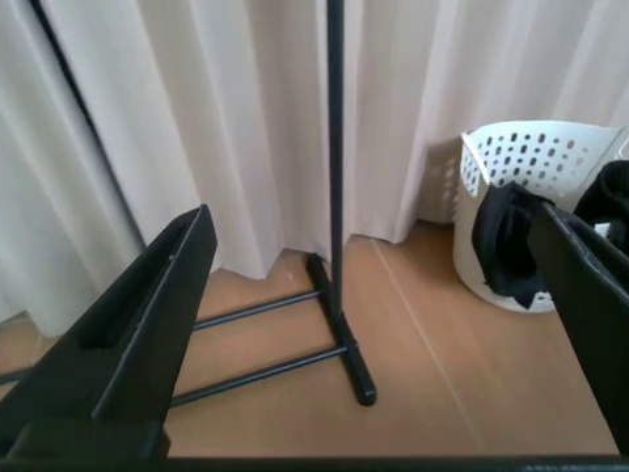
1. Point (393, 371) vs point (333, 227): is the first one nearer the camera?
No
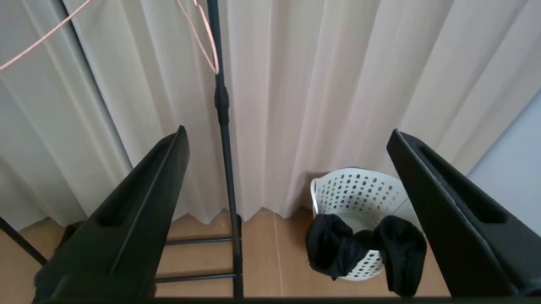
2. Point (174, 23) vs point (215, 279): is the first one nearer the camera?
Yes
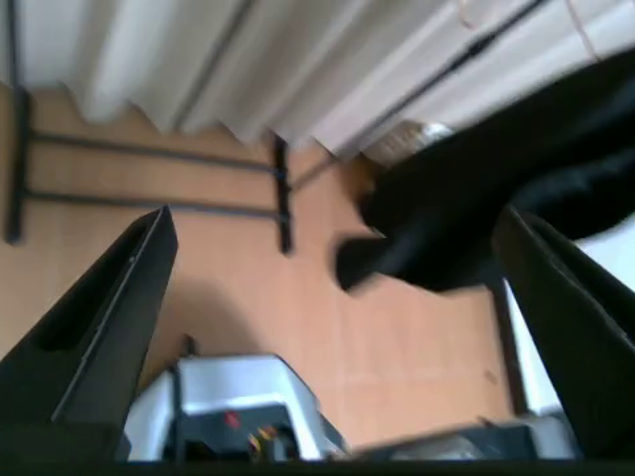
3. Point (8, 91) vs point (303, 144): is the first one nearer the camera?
Yes
